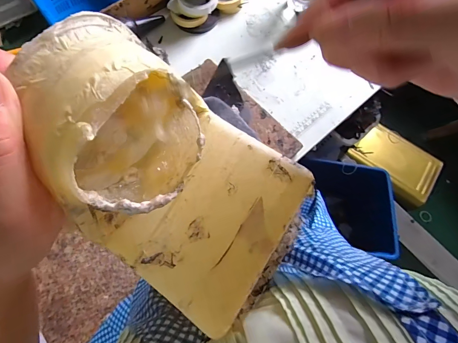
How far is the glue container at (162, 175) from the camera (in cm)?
14.1
